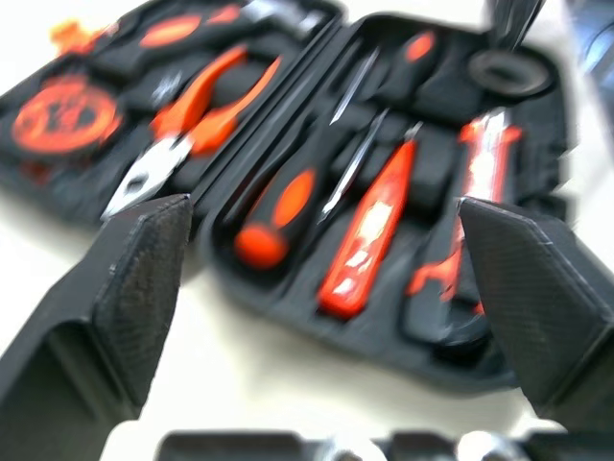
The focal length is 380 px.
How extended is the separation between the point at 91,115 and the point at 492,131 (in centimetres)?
23.7

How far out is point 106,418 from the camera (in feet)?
0.20

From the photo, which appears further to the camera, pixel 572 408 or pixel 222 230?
pixel 222 230

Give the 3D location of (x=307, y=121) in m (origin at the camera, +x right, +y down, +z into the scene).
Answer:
(-0.001, -0.063, 0.219)

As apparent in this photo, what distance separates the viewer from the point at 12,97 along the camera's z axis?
0.784ft

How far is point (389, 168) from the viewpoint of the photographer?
205 mm

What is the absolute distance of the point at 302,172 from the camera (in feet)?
0.62

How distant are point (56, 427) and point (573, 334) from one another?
3.14 inches

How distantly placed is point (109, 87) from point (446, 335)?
245 millimetres

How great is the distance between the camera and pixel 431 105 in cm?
23.2

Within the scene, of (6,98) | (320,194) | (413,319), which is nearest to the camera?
(413,319)

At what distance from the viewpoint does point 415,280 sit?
0.17 m

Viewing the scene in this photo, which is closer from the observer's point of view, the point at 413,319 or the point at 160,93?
the point at 413,319

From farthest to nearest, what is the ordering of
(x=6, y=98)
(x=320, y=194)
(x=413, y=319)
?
(x=6, y=98), (x=320, y=194), (x=413, y=319)

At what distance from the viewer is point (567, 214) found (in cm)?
18.1

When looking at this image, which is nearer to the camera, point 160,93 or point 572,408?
point 572,408

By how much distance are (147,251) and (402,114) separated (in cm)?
20.2

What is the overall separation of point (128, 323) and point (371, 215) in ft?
0.46

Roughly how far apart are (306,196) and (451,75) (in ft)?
0.48

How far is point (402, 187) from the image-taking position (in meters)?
0.20

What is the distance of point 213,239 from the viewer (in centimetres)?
16.7

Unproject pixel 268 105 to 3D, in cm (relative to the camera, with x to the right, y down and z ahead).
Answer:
(-2.4, -7.3, 22.2)

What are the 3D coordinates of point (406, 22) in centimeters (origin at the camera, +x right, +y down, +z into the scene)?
(7.1, -15.1, 27.2)
